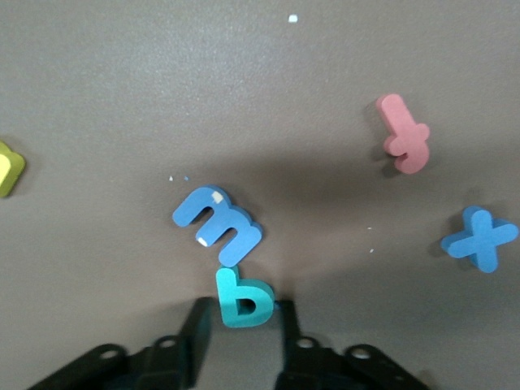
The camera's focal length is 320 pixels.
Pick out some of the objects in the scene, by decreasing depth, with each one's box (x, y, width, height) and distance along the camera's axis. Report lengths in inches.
1. blue foam letter m: [172, 185, 90, 82]; 5.5 in
2. yellow foam piece: [0, 141, 25, 56]; 5.4 in
3. blue foam plus sign: [441, 206, 77, 67]; 5.3 in

